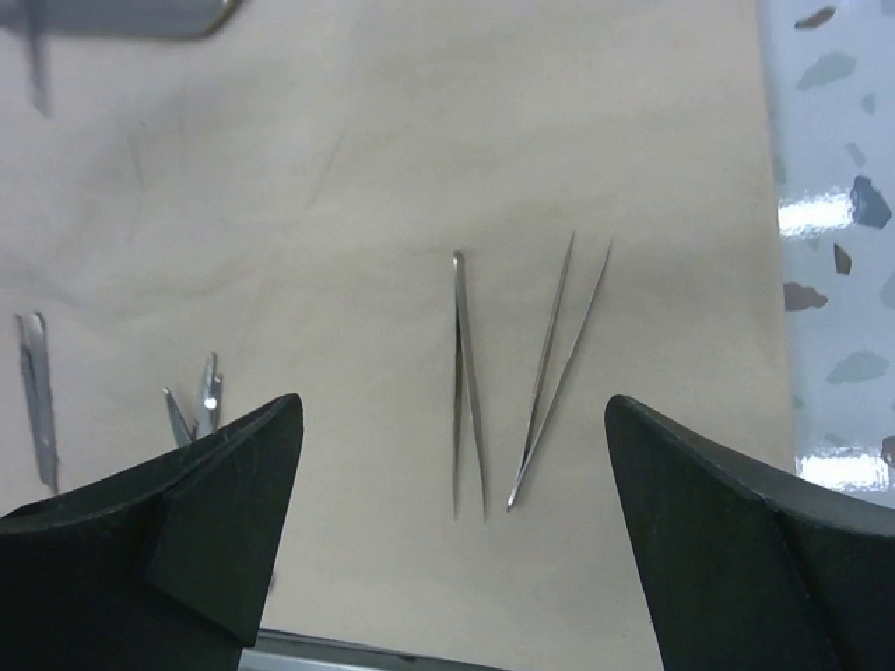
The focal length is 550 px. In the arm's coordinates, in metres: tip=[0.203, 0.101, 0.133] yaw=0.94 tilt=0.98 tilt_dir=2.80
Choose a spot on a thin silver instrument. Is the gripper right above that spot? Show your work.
Thin silver instrument: at (574, 350)
Going straight down, the gripper lands at: (553, 393)
Gap right in the image ~ 0.009 m
Gap up in the image ~ 0.020 m
Image right, in the arm's axes = (cos(yaw), sin(yaw)) = (cos(0.94), sin(0.94)) = (0.590, 0.808)
Image up, in the arm's axes = (-sin(yaw), cos(yaw)) = (-0.808, 0.590)
Move = gap right * image right + gap up * image up = 0.009 * (0.590, 0.808) + 0.020 * (-0.808, 0.590) = (-0.011, 0.019) m
Goal = tip + move = (0.203, 0.101) + (-0.011, 0.019) = (0.192, 0.120) m
Distance to move = sqrt((-0.011)**2 + 0.019**2) = 0.022 m
Lined up (within 0.02 m)? 0.022 >= 0.02, so no
